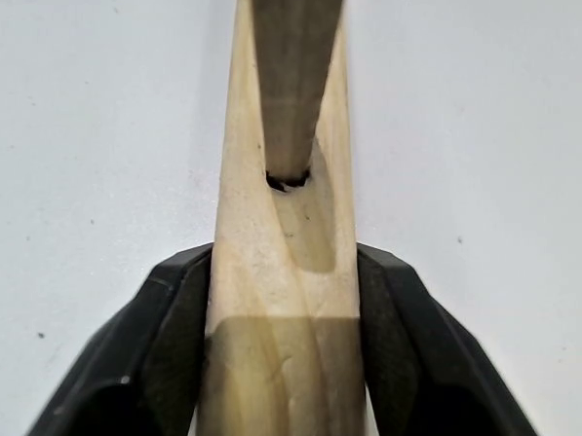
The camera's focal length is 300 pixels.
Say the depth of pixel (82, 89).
11.8cm.

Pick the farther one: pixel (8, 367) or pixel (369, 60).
Pixel (369, 60).

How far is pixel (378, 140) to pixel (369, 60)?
4.1cm.

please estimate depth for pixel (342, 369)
7.2cm.

